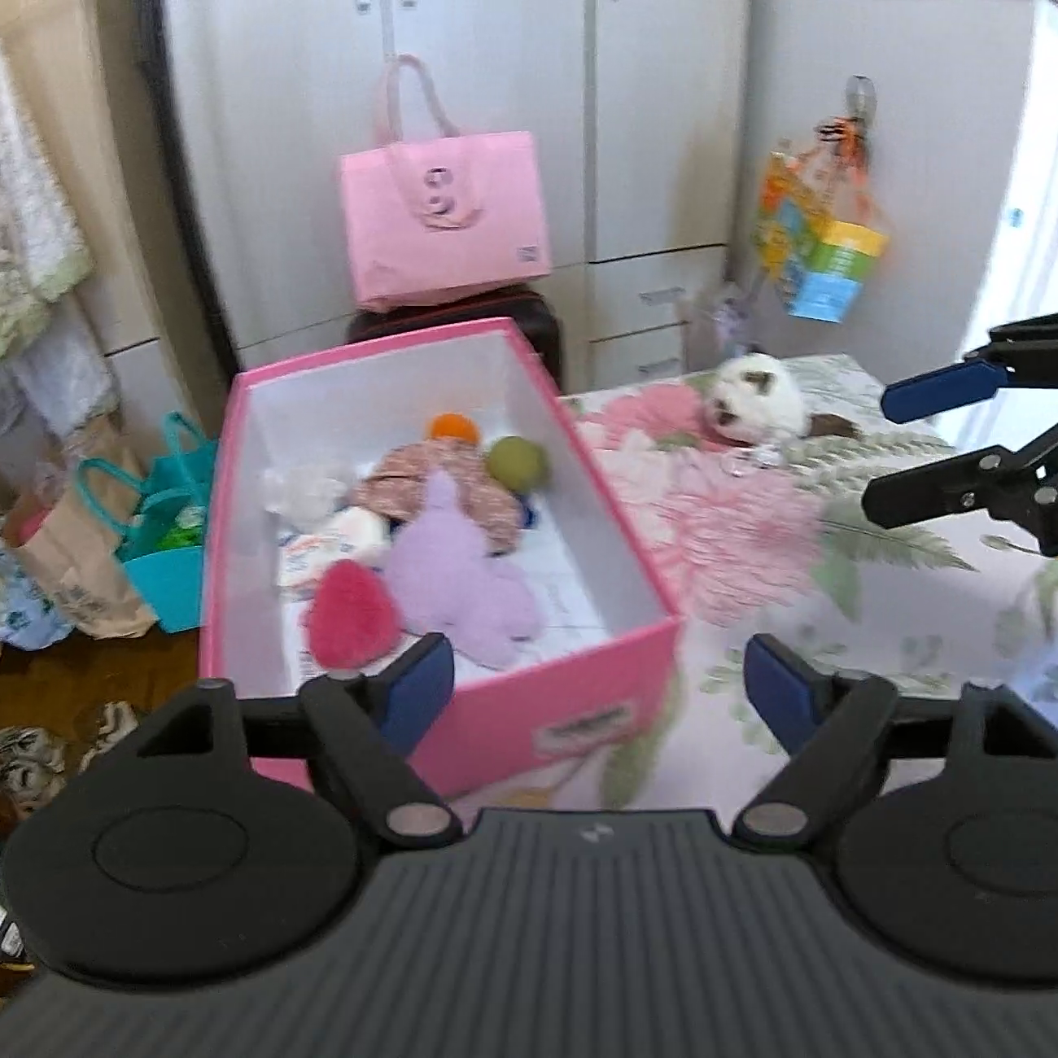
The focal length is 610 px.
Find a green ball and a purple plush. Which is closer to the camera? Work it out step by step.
Green ball: pixel (518, 462), depth ~ 40.3 cm
Purple plush: pixel (456, 570), depth ~ 34.0 cm
Compare the depths: 34.0 < 40.3
Closer: purple plush
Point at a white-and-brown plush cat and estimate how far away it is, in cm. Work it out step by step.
Position in the image: (754, 400)
Edge pixels: (774, 357), (782, 440)
Size in pixels = sqrt((782 - 774)**2 + (440 - 357)**2) = 83 px
True size ~ 6.8 cm
Distance = focal length * true size / size in pixels = 610 * 6.8 / 83 = 50.0 cm
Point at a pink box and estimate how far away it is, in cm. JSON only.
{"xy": [570, 692], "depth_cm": 24.4}
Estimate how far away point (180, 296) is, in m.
0.98
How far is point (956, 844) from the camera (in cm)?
5.0
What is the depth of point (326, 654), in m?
0.31
